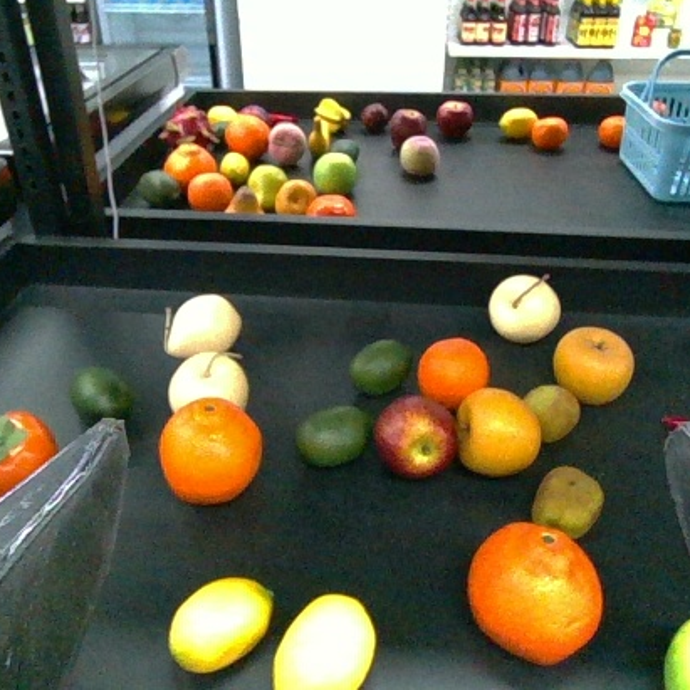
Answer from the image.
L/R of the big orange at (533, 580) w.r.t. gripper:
right
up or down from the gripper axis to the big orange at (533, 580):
down
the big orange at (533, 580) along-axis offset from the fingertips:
0.24m
